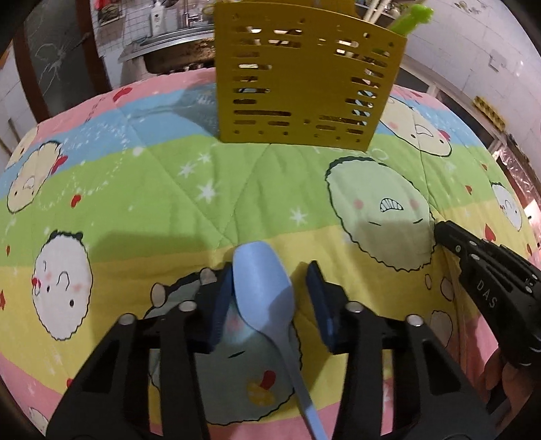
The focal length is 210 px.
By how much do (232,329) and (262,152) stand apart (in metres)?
0.141

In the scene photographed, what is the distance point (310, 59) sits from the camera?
0.121 meters

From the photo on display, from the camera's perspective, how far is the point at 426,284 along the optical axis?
0.124m

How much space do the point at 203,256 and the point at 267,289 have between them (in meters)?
0.046

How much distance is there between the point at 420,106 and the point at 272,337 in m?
0.445

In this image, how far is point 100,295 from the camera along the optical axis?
10.3 centimetres

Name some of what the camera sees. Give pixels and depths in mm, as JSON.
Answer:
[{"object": "light blue spoon", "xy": [262, 288], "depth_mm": 112}, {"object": "perforated yellow utensil holder", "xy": [304, 78], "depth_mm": 135}]

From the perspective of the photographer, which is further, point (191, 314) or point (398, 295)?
point (398, 295)

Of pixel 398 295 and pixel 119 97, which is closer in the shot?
pixel 398 295

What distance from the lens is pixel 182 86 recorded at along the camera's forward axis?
0.770 feet

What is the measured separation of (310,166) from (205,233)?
0.330 ft

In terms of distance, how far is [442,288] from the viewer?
0.121 meters

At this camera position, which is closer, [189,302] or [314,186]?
[189,302]

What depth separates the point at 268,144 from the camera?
0.605 feet

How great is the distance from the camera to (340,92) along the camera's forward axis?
0.476ft

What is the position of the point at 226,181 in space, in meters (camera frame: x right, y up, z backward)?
(-0.034, 0.029, -0.158)

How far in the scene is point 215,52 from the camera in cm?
11.3

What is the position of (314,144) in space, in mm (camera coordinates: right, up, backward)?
(43, 73, -191)
